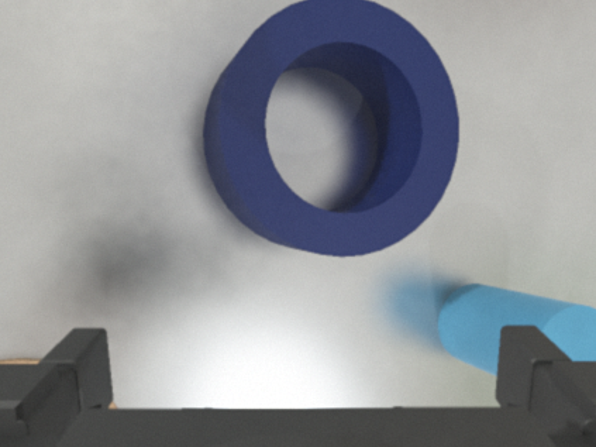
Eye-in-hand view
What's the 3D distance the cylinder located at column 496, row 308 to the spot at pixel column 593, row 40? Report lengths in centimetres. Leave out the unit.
18.7

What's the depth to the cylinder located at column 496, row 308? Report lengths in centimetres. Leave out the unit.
29.4

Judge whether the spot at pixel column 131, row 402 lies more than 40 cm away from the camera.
Nope

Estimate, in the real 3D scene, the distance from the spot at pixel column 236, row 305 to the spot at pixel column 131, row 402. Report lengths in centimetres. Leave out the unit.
7.1

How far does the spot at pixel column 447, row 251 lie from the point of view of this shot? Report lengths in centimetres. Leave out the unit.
33.4

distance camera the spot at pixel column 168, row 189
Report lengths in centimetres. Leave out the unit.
28.5

